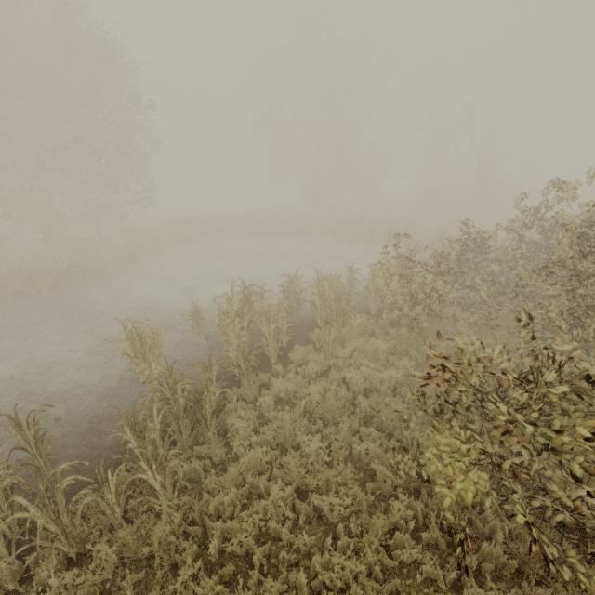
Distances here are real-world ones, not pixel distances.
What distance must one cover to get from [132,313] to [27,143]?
1549cm

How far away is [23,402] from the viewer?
795cm

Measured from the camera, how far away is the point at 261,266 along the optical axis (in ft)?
60.7

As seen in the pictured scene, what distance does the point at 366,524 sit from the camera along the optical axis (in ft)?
15.8

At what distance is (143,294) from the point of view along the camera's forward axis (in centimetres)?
1477

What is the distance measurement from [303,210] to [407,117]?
34405 millimetres

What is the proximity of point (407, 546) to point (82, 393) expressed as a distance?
848 centimetres

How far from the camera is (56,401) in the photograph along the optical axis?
7926 mm

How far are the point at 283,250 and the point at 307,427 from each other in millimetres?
16608

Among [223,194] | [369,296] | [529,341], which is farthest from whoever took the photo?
[223,194]

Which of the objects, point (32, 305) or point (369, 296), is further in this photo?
point (32, 305)

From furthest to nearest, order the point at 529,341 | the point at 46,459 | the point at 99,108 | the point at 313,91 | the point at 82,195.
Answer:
1. the point at 313,91
2. the point at 82,195
3. the point at 99,108
4. the point at 46,459
5. the point at 529,341

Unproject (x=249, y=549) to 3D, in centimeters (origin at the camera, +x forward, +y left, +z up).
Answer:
(455, 73, -386)

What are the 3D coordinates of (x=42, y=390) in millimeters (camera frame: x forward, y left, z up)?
(8336, 7151, -2618)

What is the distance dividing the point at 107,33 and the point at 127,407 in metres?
22.0

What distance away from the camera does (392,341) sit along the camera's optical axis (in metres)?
9.30

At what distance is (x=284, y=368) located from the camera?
8773 mm

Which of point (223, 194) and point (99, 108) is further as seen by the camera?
point (223, 194)

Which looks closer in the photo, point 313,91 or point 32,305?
point 32,305

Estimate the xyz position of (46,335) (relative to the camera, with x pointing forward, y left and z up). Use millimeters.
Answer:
(11266, 9523, -1426)

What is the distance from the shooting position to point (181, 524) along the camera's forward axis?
4828mm

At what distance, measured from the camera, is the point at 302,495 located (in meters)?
5.36

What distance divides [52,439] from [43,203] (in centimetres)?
1851
